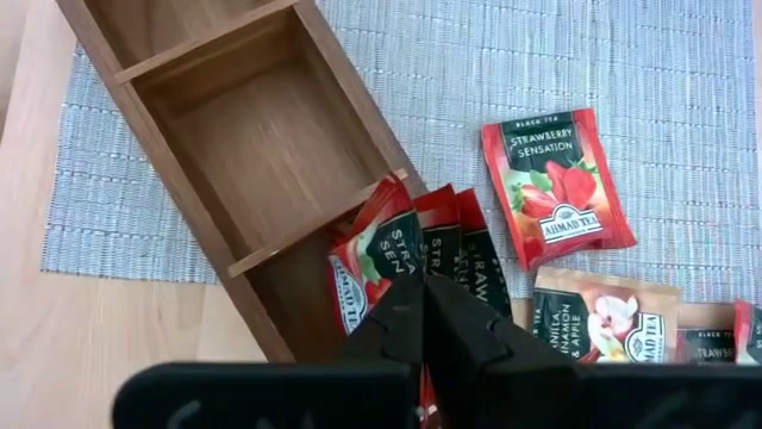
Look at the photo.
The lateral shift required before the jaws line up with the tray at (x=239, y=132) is 77 mm to the left.
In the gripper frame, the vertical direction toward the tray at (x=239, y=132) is up.
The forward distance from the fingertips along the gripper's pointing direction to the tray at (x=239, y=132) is 86 mm.
